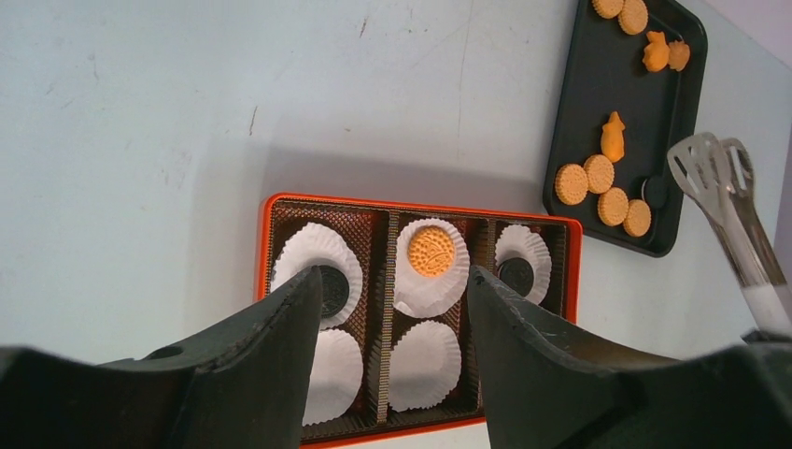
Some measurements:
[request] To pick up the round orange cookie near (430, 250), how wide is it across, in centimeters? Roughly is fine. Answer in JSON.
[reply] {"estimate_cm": 5}
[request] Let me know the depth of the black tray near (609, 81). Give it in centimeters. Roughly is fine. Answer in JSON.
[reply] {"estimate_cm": 52}
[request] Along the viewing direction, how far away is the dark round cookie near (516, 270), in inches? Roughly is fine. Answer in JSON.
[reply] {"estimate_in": 17}
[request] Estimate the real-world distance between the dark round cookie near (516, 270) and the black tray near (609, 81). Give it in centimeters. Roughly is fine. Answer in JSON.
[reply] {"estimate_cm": 29}
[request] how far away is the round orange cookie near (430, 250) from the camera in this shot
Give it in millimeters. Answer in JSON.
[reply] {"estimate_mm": 395}
